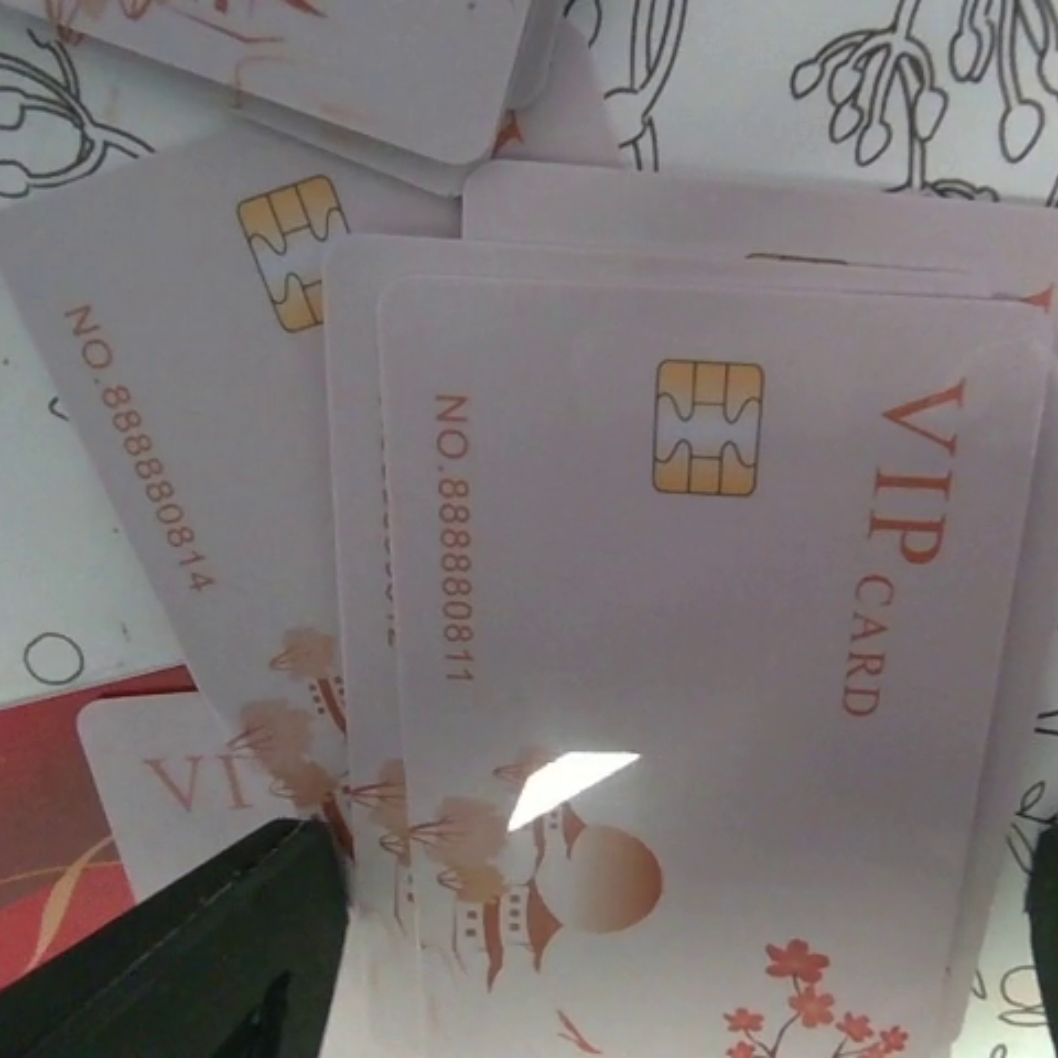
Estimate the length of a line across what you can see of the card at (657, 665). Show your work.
Real size: about 5.6 cm
Endpoints: (400, 665), (995, 665)
Apparent size = 995 - 400 = 595 px
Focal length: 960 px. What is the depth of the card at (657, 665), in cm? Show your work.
Depth = focal length * real size / apparent size = 960 * 5.6 / 595 = 9.0 cm
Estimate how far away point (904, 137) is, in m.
0.075
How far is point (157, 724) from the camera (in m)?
0.096
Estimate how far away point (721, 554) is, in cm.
8.7
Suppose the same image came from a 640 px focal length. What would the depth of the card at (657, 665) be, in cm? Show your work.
Depth = focal length * real size / apparent size = 640 * 5.6 / 595 = 6.0 cm
